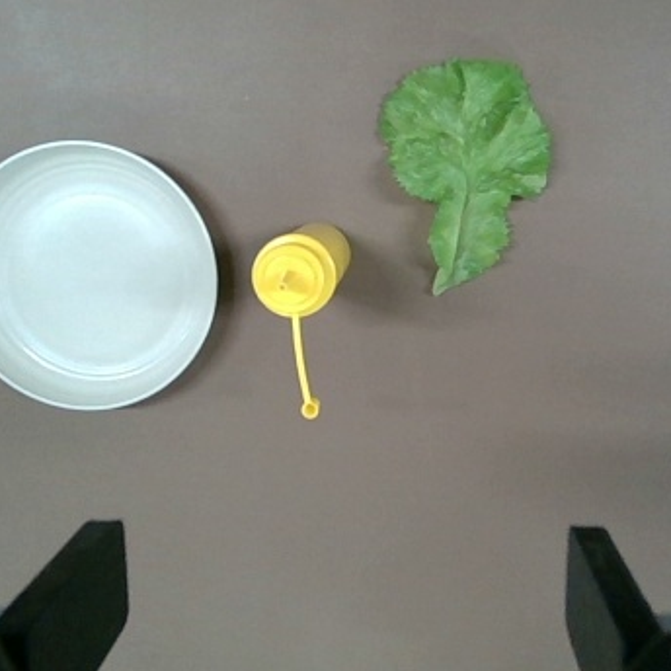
To push the green lettuce leaf out of the shot without it ever being centred, should the camera turn right or left?

Left.

If the image were flipped so that up becomes down, which side of the green lettuce leaf would the yellow squeeze bottle near (301, 266) be on, left or right?

Left.

